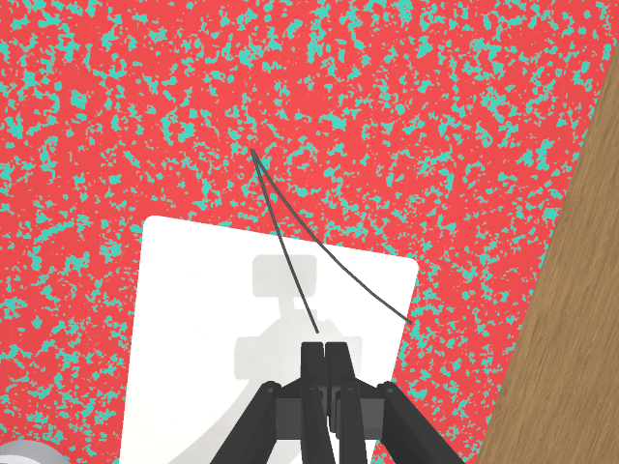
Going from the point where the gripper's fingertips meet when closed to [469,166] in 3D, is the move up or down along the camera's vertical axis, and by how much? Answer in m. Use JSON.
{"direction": "up", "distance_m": 0.128}

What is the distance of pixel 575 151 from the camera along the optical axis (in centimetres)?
31.3

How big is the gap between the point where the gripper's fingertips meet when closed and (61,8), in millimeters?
347

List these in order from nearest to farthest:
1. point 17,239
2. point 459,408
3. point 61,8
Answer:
point 61,8, point 17,239, point 459,408

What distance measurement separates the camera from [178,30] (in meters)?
0.27

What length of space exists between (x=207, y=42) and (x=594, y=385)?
5.413ft

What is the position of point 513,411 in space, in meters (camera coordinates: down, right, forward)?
(0.673, 0.764, 1.174)

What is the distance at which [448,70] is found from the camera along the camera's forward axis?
29.1 centimetres

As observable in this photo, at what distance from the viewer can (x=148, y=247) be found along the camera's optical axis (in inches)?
11.80

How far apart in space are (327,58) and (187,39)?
0.405 ft

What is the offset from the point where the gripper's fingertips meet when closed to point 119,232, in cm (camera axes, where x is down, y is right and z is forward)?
(-6.3, -18.7, 14.1)

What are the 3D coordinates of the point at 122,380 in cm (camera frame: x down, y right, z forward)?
(15.3, -19.2, 32.2)

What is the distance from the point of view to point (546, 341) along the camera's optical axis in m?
1.13

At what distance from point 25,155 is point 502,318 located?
1.619ft

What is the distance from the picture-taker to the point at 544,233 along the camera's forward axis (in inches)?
12.81

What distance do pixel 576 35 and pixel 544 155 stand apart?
0.11 meters

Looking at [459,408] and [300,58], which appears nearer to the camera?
[300,58]

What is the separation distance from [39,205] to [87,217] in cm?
4.3

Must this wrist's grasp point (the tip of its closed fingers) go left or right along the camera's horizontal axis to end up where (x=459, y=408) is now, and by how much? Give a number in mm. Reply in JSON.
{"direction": "right", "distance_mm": 163}

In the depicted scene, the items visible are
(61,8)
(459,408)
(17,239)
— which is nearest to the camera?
(61,8)

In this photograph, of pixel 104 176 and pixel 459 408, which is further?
pixel 459 408

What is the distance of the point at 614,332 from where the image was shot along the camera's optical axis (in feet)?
3.76

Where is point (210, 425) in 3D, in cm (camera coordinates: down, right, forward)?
(20.8, -10.6, 33.6)

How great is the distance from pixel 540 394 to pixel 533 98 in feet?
4.30

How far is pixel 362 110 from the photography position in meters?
0.29

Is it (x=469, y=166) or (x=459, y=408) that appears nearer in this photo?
(x=469, y=166)

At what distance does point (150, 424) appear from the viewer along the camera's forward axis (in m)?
0.33
